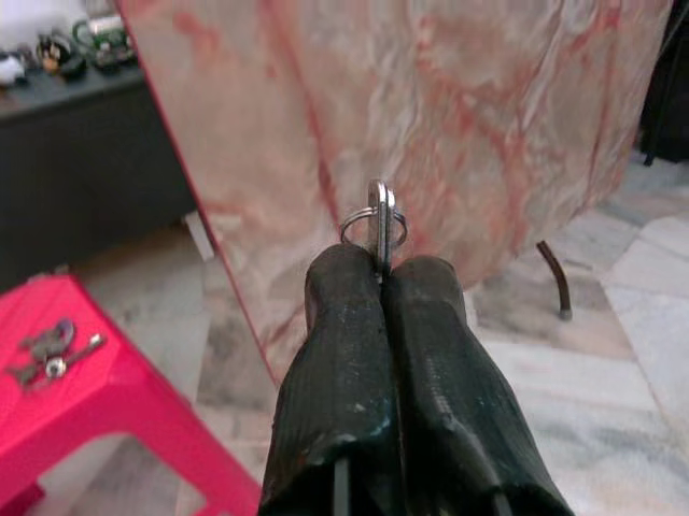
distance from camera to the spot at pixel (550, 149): 737 mm
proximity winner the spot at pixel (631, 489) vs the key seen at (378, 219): the key seen at (378, 219)
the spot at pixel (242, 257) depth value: 482 mm
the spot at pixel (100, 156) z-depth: 930 mm
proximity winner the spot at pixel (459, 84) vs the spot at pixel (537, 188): the spot at pixel (459, 84)
